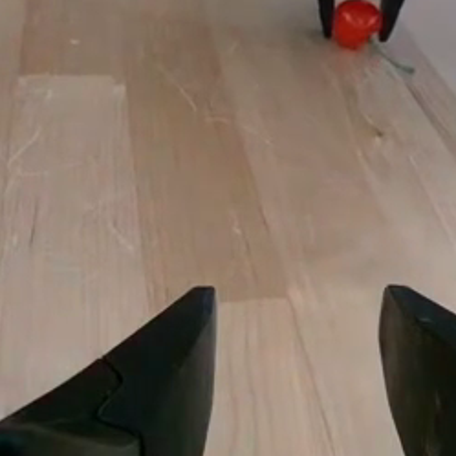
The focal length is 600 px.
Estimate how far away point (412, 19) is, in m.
0.359
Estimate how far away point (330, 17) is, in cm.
31.7
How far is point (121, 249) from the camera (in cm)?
20.1
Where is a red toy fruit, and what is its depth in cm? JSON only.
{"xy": [358, 13], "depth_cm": 31.1}
